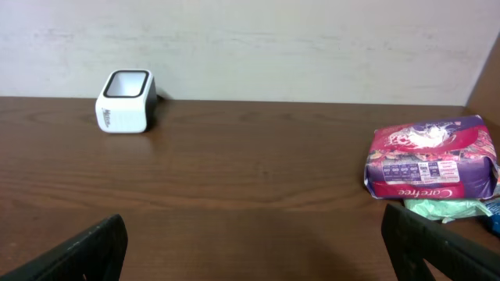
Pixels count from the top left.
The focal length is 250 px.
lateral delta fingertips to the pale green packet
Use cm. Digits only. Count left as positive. -23.4
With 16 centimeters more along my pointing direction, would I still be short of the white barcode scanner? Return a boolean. true
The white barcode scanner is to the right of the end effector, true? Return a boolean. false
